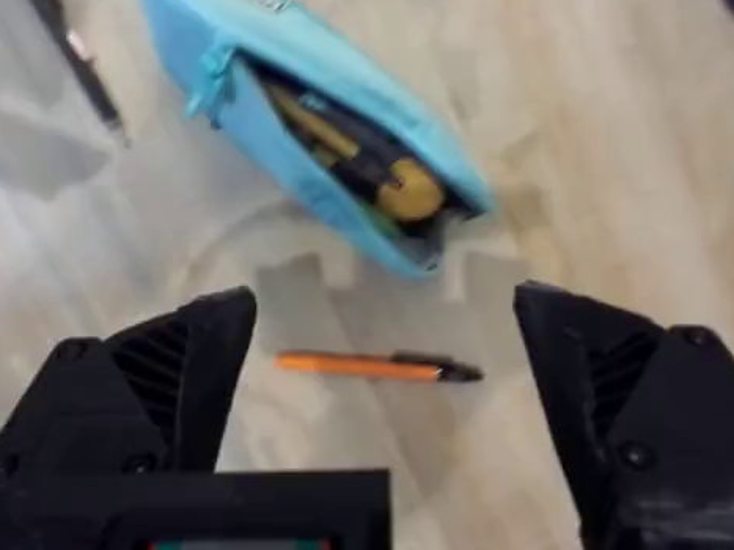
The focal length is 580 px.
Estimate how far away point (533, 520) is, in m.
0.441
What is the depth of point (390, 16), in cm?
37.6
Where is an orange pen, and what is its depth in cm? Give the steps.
Location: (378, 366)
Edges: (274, 359), (479, 370)
Apparent size = sqrt((479 - 274)**2 + (370 - 359)**2) = 205 px
True size ~ 14.7 cm
Distance from the camera = focal length * true size / apparent size = 580 * 14.7 / 205 = 41.6 cm
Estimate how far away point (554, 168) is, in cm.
39.9
